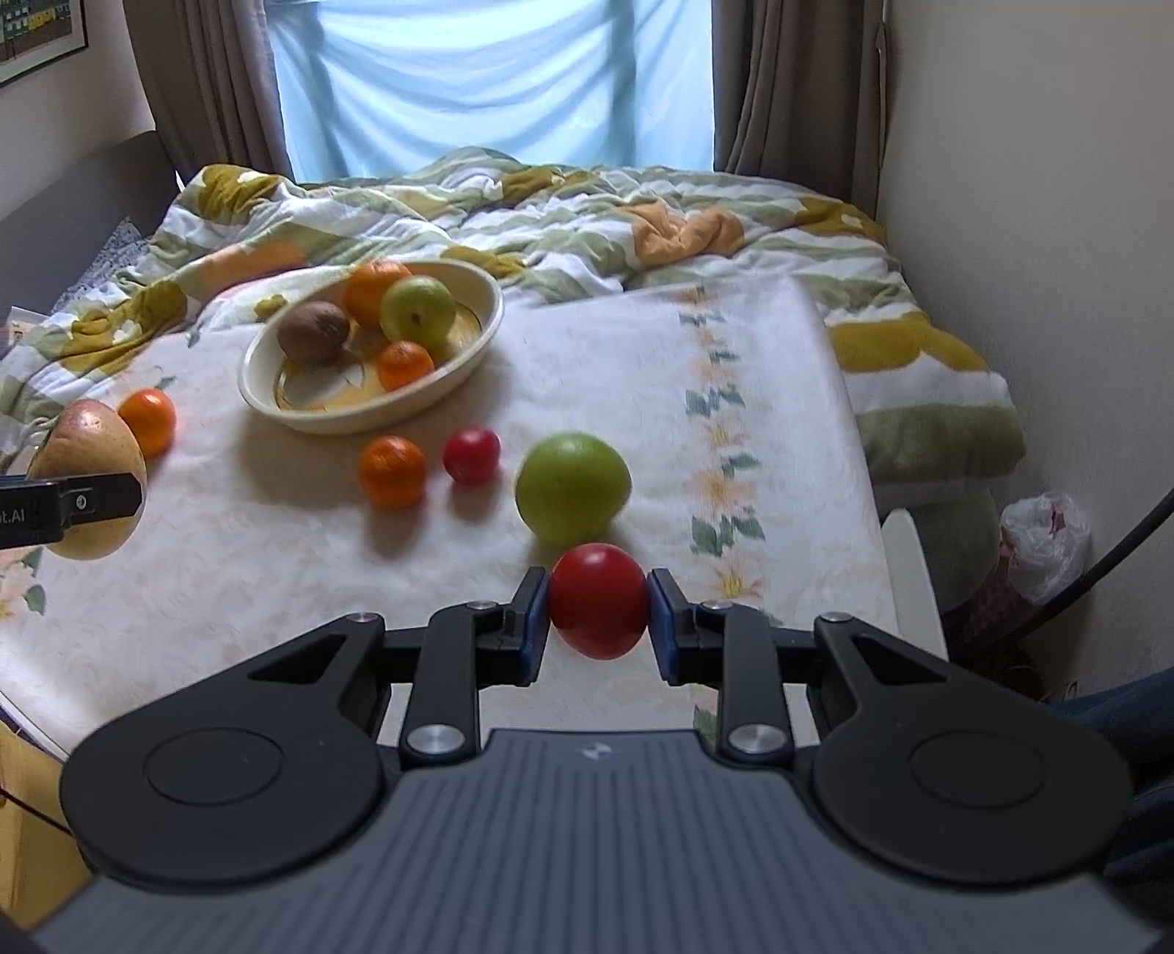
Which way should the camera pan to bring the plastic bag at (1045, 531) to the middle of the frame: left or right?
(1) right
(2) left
1

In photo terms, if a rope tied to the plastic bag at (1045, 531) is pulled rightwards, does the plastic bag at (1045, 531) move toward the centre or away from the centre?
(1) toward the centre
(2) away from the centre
2

